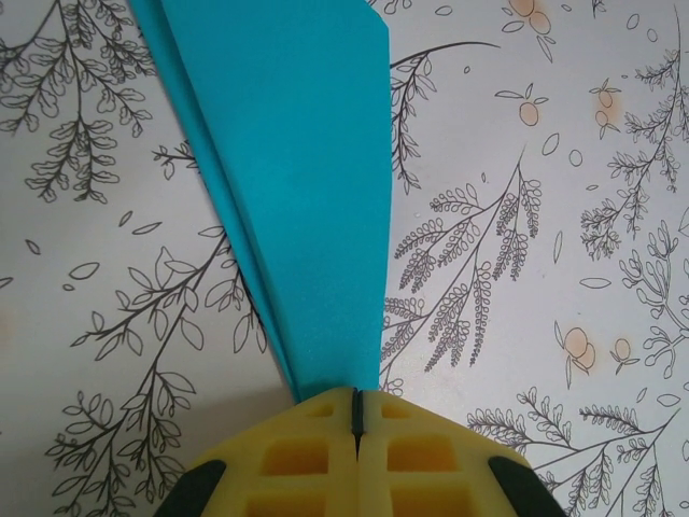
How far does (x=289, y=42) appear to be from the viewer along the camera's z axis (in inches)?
3.98

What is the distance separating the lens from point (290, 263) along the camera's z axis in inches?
3.69

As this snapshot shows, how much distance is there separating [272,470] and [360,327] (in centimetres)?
3.7

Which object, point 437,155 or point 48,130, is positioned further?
point 437,155

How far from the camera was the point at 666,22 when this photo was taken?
0.175 metres

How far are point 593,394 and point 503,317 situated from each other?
41mm

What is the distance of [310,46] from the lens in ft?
0.339

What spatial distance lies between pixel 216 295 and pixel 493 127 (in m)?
0.095

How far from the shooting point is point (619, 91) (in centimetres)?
15.5

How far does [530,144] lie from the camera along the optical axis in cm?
13.3

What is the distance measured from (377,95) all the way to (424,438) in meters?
0.084

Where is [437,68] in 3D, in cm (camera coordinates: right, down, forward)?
(2.6, -5.6, 12.4)

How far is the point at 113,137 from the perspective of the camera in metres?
0.087

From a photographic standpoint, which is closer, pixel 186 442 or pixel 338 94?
pixel 186 442

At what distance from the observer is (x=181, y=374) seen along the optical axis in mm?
85

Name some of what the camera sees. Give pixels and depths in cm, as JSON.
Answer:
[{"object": "teal-blue paper plane", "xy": [291, 162], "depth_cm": 9.7}, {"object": "floral table", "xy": [538, 269], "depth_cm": 12.6}]

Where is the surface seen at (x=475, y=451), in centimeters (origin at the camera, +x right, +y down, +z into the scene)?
(2.0, 3.0, 6.4)

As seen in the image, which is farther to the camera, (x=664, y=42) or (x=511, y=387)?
(x=664, y=42)
